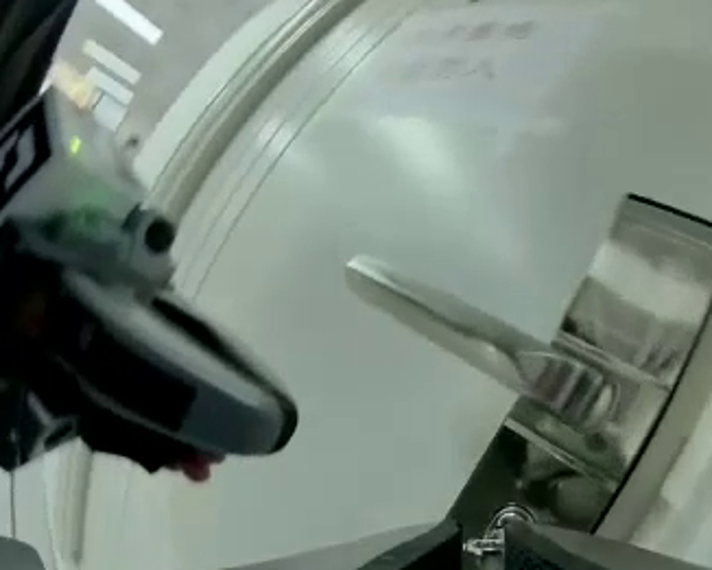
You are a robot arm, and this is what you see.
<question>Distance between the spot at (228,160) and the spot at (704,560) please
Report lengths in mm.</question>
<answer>Roughly 702mm</answer>
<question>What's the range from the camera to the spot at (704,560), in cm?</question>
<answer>Roughly 4.4cm</answer>
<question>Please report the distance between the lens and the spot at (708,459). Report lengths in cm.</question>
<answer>Roughly 6.2cm</answer>
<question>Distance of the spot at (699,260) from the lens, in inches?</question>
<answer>Roughly 4.3in</answer>
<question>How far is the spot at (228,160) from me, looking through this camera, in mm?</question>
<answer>Roughly 583mm</answer>
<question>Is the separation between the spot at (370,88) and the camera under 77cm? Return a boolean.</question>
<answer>True</answer>
